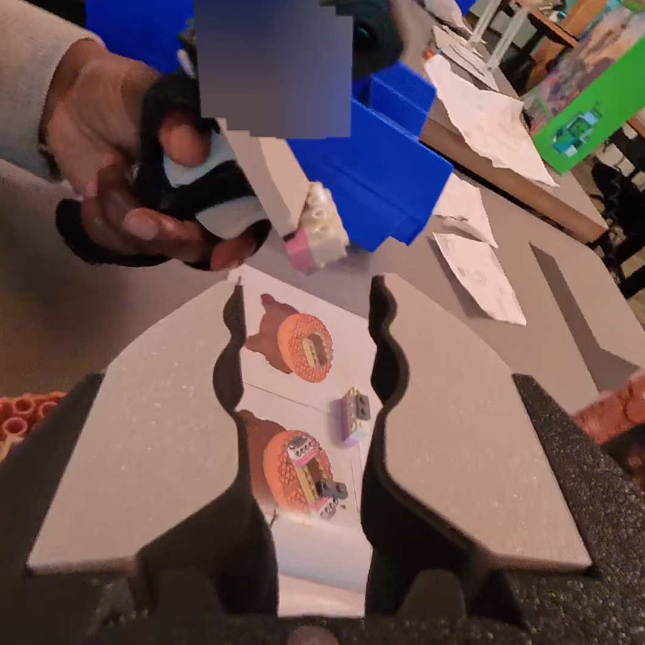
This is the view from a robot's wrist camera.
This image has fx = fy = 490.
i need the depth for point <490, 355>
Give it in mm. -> 98
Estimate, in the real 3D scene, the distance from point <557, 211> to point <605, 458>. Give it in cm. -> 78.6
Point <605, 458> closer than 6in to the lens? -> yes
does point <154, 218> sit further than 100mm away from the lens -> yes
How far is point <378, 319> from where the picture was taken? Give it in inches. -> 4.7
